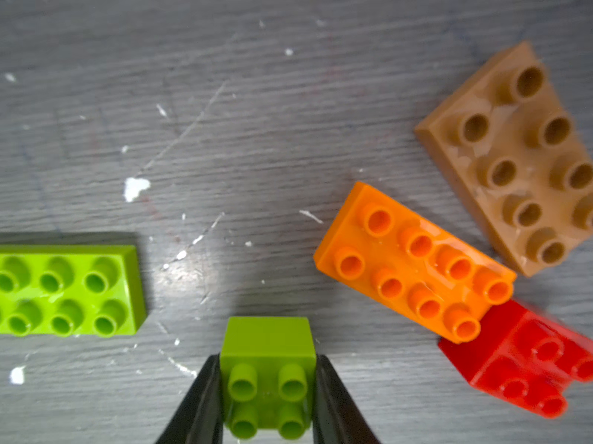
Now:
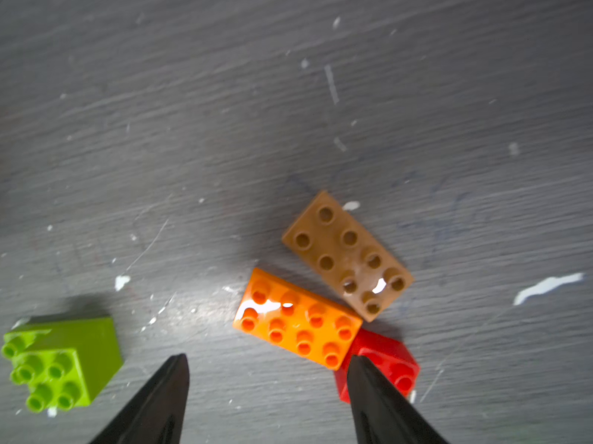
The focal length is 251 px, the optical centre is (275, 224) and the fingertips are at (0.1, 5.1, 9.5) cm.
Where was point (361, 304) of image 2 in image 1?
[526, 248]
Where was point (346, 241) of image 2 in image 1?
[547, 136]
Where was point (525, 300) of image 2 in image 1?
out of view
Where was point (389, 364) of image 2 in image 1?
[559, 339]
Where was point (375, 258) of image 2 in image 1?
[580, 172]
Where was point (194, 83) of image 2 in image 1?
out of view
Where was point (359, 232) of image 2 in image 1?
[572, 123]
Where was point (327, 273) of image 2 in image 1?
[496, 193]
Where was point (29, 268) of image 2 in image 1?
out of view
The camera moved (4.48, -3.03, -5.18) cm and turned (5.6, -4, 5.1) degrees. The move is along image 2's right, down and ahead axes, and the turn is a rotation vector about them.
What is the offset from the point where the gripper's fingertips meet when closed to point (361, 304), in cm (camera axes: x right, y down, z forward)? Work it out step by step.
Same point in image 1: (526, 248)
Lens distortion: small
Corrected for the turn = (526, 248) rotated by (-5.6, 4, -5.1) degrees = (569, 251)
Shift in x = 569 - 361 = 208 px
Pixels from centre = 569 - 275 = 294 px
Depth = (focal length * move right - pixels from centre * move ahead) / shift = (251 * 4.48 - 294 * (-5.18)) / 208 = (1124.48 - (-1522.92)) / 208 = 2647.4 / 208 = 12.7 cm
Right of the camera: about 4.4 cm
Down from the camera: about 3.8 cm
From the fingertips = (right, down, depth) - fingertips = (4.4, 3.8, 12.7) - (0.1, 5.1, 9.5) = (4.3, -1.3, 3.2) cm
Would closing now pinch that exact spot? no
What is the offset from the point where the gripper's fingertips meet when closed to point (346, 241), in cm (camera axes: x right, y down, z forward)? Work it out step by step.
Same point in image 1: (547, 136)
Lens distortion: small
Corrected for the turn = (547, 136) rotated by (-5.6, 4, -5.1) degrees = (569, 131)
Shift in x = 569 - 346 = 223 px
Pixels from centre = 569 - 275 = 294 px
Depth = (focal length * move right - pixels from centre * move ahead) / shift = (251 * 4.48 - 294 * (-5.18)) / 223 = (1124.48 - (-1522.92)) / 223 = 2647.4 / 223 = 11.9 cm
Right of the camera = (x - centre x) * depth / focal length = (346 - 275) * 11.9 / 251 = 3.4 cm
Down from the camera = (y - centre y) * depth / focal length = (241 - 224) * 11.9 / 251 = 0.8 cm
From the fingertips = (right, down, depth) - fingertips = (3.4, 0.8, 11.9) - (0.1, 5.1, 9.5) = (3.3, -4.3, 2.4) cm
Would closing now pinch that exact spot? no
